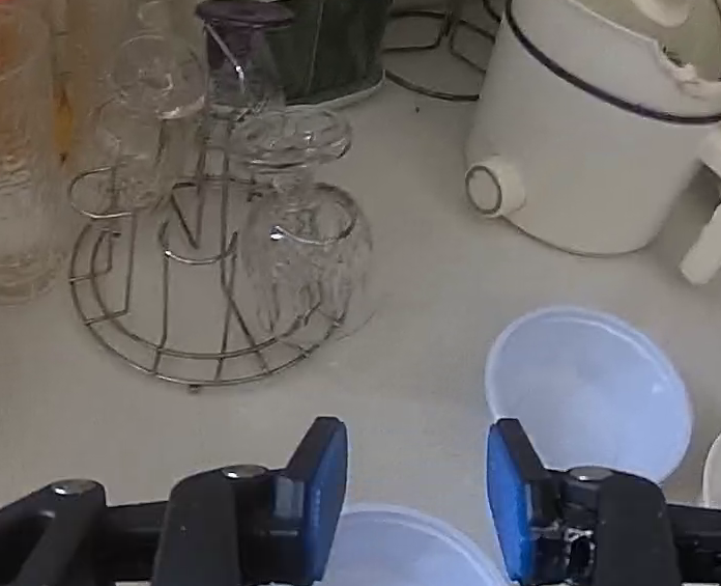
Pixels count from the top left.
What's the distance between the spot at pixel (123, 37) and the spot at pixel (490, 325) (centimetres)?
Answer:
Approx. 28.1 cm
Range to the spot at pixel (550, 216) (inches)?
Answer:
Approx. 20.2 in
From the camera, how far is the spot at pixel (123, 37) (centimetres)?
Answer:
Approx. 42.2 cm
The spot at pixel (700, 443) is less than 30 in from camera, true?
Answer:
Yes
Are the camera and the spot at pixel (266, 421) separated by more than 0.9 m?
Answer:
No
